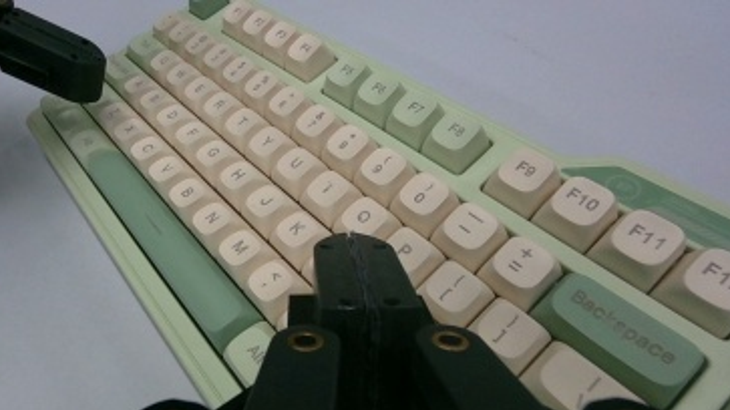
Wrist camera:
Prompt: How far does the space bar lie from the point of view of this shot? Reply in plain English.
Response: The depth is 0.142 m.

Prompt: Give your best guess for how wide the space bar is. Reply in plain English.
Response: Best guess: 0.017 m.

